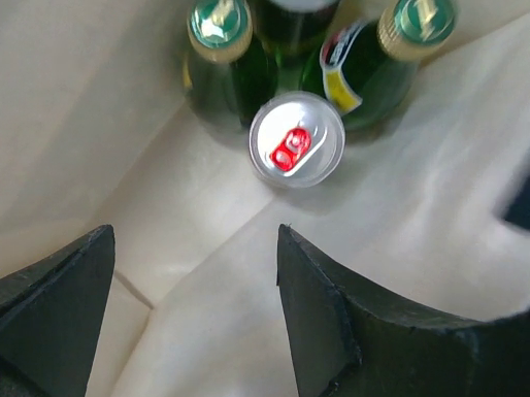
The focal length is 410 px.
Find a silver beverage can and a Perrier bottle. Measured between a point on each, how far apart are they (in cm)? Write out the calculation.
Silver beverage can: pixel (297, 130), depth ≈ 22.3 cm
Perrier bottle: pixel (363, 69), depth ≈ 21.5 cm
Gap across the image ≈ 4.6 cm
Depth gap = 22.3 - 21.5 = 0.8 cm
Straight-line distance = √(gap across the image² + depth gap²) = √(4.6² + 0.8²) = 4.7 cm
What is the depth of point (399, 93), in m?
0.234
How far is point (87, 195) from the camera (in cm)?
33.8
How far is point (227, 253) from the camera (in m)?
0.335
